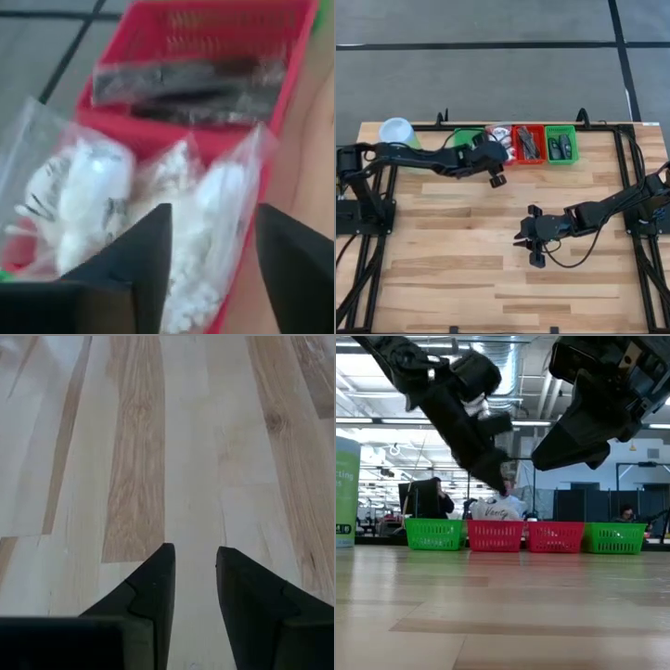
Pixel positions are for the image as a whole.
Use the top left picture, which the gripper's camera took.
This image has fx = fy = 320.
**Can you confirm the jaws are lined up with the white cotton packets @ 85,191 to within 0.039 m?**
No.

